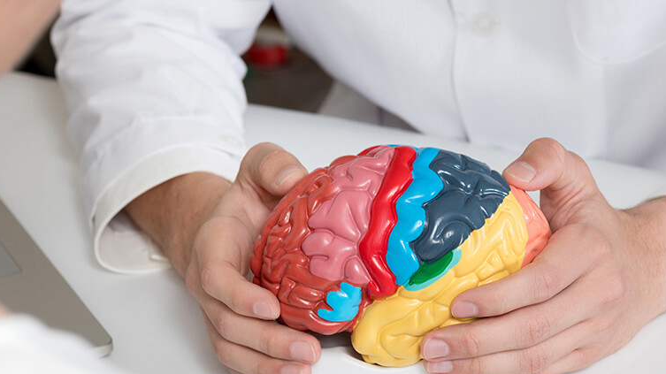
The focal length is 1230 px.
Relative to the camera, the brain model near (392, 244) sits at a depth of 64.6 centimeters.
Straight-line distance, the brain model near (392, 244) to point (159, 242): 20.9 centimeters.
The nearer to the camera, of point (153, 304) and point (438, 118), is point (153, 304).
The depth of point (125, 267) is 78.0 centimeters.
The camera is separated from point (159, 242) by 79.1 centimeters.
The distance separating point (153, 304) and point (125, 267) is roughly 4.4 centimeters.
